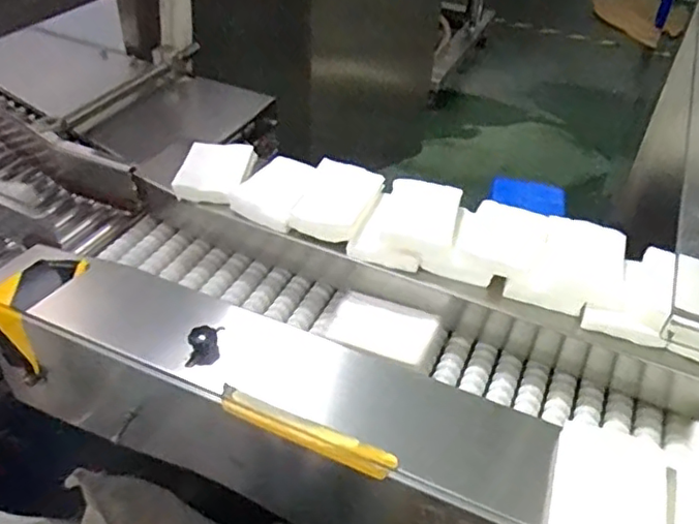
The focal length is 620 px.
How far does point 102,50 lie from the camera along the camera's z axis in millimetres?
1131

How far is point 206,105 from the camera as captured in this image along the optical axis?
1002mm

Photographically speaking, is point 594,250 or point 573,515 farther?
point 594,250

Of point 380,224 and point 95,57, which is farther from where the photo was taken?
point 95,57

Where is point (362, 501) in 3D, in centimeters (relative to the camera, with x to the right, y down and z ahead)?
(1.9, 34.3, 88.8)

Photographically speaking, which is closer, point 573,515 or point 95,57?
point 573,515

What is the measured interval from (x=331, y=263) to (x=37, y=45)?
0.624 metres

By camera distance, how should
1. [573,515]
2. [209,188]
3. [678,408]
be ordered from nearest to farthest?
[573,515] < [678,408] < [209,188]

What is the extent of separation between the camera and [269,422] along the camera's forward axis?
484 mm

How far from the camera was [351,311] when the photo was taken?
63.4 centimetres

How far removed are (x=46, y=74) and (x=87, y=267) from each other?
23.57 inches

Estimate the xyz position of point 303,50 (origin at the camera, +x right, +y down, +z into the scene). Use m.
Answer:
(-0.122, -0.567, 1.666)

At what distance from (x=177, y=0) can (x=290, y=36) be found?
52.7 centimetres

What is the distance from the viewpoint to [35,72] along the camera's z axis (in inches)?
40.10

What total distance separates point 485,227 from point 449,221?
0.124ft

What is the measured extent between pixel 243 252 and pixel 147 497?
34.5 cm

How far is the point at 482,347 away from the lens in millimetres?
637

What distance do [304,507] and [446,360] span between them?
1.293 feet

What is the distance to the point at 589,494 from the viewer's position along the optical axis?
43.1cm

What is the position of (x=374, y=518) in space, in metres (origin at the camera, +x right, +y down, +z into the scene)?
(0.037, 0.367, 0.889)

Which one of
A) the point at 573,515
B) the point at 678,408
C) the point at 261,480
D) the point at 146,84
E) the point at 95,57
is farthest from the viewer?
the point at 95,57

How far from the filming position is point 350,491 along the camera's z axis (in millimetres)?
892

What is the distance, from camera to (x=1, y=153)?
2.924 feet
